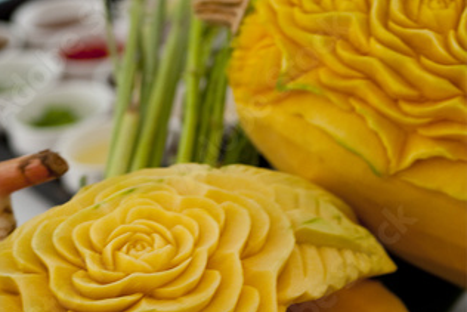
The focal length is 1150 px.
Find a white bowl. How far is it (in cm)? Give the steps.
Pixel: (59, 99)
Endpoints: (8, 139), (110, 89)
Span in the image = sqrt((110 - 8)^2 + (139 - 89)^2) = 114 px
Physical span: about 8.1 cm
Distance from the camera = focal length * physical span / span in the image = 1150 * 8.1 / 114 = 81.7 cm
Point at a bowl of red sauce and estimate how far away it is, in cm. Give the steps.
Pixel: (90, 59)
Endpoints: (59, 53), (116, 62)
Span in the image = sqrt((116 - 59)^2 + (62 - 53)^2) = 58 px
Physical span: about 4.6 cm
Distance from the camera = focal length * physical span / span in the image = 1150 * 4.6 / 58 = 91.2 cm
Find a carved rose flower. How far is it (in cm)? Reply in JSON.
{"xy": [167, 280], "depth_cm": 41.0}
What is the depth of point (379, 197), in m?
0.48
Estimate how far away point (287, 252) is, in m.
0.43
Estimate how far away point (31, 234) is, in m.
0.43
